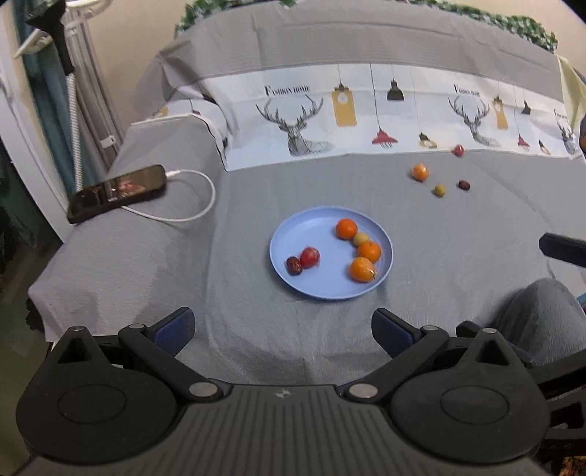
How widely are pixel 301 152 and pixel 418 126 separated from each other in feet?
1.260

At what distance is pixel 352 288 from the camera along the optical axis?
15.59 inches

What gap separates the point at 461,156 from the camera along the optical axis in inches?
25.06

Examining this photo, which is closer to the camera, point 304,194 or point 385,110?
point 304,194

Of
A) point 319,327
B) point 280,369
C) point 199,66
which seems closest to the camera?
point 280,369

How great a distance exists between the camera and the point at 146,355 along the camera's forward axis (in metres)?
0.072

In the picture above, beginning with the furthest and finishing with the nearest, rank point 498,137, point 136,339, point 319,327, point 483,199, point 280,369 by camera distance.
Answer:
point 498,137
point 483,199
point 319,327
point 280,369
point 136,339

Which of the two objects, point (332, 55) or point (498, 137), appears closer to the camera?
point (332, 55)

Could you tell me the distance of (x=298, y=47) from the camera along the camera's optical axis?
24.48 inches

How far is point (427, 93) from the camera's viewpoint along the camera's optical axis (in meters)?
0.672

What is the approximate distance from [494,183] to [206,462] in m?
0.780

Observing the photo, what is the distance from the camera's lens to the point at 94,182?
76.1 centimetres

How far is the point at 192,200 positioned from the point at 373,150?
515 millimetres

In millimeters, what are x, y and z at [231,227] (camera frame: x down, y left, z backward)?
(-31, 105, -523)

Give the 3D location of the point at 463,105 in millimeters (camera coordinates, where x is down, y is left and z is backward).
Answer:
(-461, -593, -678)

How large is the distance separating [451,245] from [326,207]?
0.818ft

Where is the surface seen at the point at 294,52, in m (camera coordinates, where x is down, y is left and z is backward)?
(-0.540, -0.025, -0.628)

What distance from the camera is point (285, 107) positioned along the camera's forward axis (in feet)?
2.301

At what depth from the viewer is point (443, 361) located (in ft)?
0.256

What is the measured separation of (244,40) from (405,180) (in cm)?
57.8

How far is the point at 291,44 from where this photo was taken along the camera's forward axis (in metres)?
0.615

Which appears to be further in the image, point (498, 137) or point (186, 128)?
point (498, 137)

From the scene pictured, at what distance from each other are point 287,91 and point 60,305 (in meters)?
0.726
